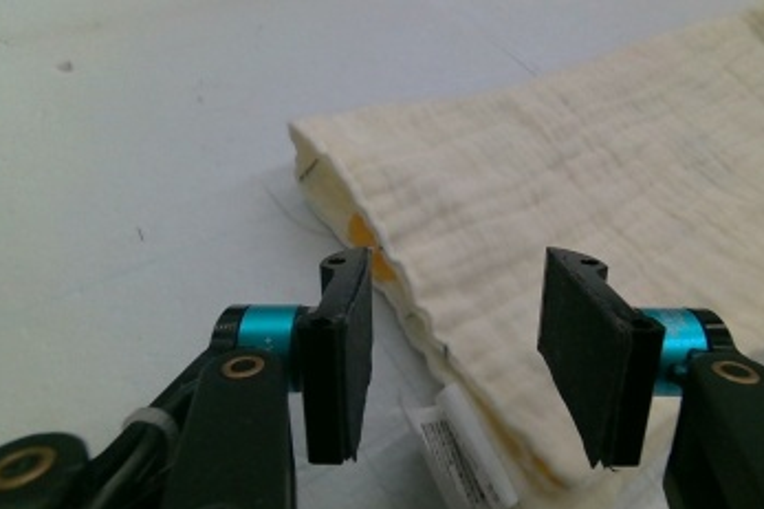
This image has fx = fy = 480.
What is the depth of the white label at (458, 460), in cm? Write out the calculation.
Actual size: about 1.7 cm
Edge pixels: (433, 473), (492, 443)
Size in pixels = sqrt((492 - 433)^2 + (473 - 443)^2) = 66 px
Distance from the camera = focal length * actual size / size in pixels = 480 * 1.7 / 66 = 12.4 cm
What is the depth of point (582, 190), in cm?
18.6
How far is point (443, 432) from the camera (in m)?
0.124
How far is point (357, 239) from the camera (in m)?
0.148
